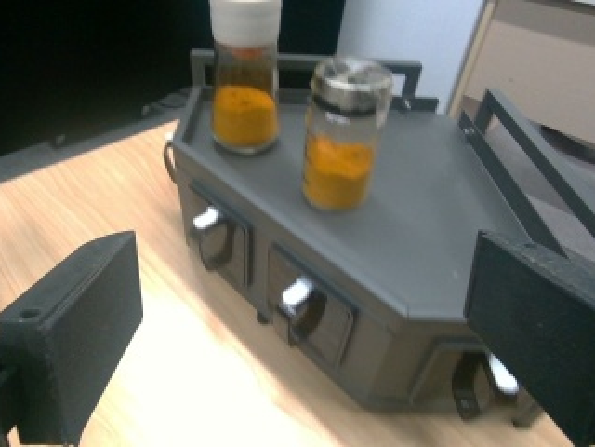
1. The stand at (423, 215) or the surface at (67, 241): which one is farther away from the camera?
surface at (67, 241)
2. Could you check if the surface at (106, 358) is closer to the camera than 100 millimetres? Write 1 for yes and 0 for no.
1
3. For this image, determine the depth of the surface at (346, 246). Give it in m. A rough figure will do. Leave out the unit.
0.31
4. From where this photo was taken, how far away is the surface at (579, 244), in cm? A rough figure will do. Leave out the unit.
159
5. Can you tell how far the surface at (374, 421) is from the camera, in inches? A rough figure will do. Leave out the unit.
13
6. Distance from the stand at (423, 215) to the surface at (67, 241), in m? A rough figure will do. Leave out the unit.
0.38
